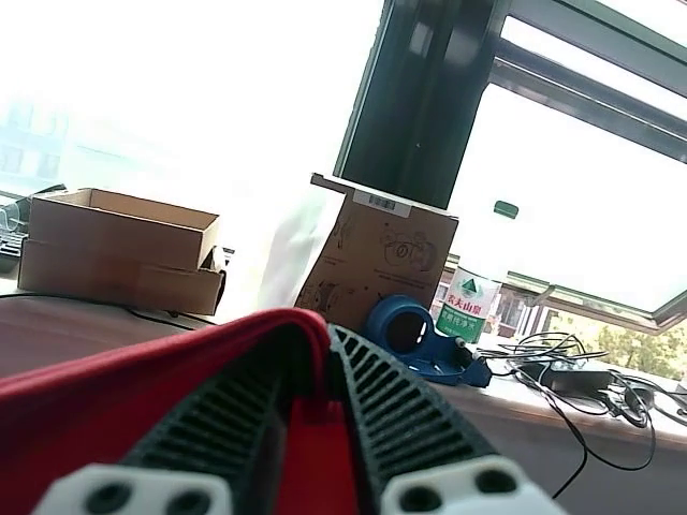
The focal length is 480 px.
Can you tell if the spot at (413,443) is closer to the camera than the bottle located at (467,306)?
Yes
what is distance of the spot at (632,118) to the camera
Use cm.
Roughly 124.4 cm
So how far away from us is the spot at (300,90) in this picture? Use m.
Roughly 1.107 m
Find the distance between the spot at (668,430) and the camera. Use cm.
Roughly 88.2 cm
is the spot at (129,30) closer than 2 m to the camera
Yes
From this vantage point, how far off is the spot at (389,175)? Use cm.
Roughly 105.6 cm
